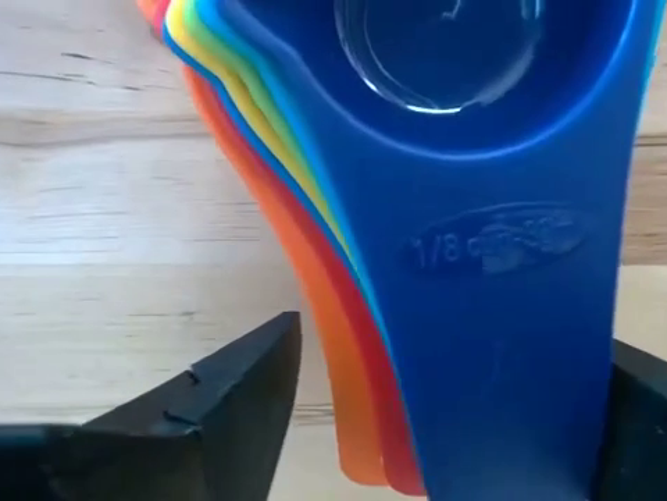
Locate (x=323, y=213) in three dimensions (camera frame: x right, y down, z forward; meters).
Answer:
(-0.001, -0.006, 0.072)

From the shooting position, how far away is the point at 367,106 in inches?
2.55

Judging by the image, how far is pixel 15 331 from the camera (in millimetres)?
144

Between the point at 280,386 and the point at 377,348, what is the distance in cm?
2.2

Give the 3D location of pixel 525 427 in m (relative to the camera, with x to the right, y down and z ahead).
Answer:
(0.033, 0.031, 0.074)

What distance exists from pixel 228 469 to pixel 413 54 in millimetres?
68

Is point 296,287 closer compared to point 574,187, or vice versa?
point 574,187

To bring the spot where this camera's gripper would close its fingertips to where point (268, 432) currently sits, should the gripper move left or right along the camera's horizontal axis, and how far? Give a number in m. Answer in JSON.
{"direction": "left", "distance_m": 0.034}

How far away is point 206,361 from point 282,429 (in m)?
0.025

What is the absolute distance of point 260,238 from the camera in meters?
0.137

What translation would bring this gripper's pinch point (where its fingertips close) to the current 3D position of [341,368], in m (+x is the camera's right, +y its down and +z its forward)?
(-0.020, 0.004, -0.017)

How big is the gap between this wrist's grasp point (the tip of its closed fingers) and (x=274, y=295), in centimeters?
5.1

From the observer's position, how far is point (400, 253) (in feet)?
0.217

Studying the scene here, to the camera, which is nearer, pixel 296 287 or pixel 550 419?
pixel 550 419

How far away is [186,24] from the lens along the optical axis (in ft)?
0.213

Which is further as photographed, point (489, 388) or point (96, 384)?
point (96, 384)

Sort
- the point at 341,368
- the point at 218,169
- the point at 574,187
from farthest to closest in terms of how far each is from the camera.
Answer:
the point at 218,169 > the point at 341,368 > the point at 574,187

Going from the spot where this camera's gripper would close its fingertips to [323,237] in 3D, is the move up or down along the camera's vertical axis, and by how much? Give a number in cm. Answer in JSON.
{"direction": "up", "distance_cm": 2.1}

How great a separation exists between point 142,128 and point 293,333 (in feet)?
0.259

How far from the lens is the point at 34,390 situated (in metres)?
0.146

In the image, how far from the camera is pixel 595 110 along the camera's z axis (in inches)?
2.35

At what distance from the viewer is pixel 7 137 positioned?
13.7 centimetres

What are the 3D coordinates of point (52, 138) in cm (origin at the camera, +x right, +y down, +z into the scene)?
(-8.0, -3.2, 13.6)

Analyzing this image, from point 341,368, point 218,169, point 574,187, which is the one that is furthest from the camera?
point 218,169

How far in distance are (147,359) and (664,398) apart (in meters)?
0.134

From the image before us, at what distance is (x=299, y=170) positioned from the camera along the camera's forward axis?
0.228ft

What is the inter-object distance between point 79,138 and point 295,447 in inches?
4.44
